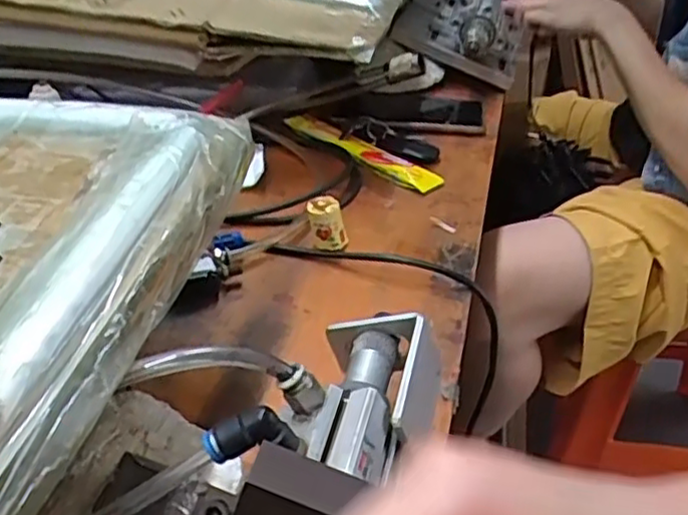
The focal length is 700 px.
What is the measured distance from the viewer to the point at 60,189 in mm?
364

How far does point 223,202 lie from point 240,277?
0.163 meters

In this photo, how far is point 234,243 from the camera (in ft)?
1.802

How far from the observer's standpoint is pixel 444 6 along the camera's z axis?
96.5 centimetres

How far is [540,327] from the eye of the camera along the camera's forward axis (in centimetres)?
74.9

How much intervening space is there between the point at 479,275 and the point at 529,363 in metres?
0.144

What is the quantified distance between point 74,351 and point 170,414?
0.120 metres

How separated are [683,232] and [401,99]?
0.363 metres

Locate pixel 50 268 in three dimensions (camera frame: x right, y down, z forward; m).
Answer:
(-0.118, 0.004, 0.282)

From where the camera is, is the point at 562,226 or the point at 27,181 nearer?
the point at 27,181

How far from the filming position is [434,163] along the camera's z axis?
2.272ft

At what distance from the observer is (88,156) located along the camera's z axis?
0.390 metres

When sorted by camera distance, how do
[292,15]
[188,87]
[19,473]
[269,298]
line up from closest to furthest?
1. [19,473]
2. [269,298]
3. [292,15]
4. [188,87]

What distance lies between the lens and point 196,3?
66.6 cm

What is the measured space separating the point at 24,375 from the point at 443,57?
0.739 meters

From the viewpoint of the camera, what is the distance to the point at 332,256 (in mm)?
554

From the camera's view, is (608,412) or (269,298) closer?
(269,298)

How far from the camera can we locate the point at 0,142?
399 millimetres

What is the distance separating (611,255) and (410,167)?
0.779 ft

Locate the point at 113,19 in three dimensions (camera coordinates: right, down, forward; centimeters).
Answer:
(-21.6, -22.4, 65.9)

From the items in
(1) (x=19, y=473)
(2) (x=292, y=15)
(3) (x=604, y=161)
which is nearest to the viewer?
(1) (x=19, y=473)

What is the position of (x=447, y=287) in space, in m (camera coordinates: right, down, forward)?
(0.077, 0.022, 0.520)

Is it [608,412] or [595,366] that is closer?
[595,366]
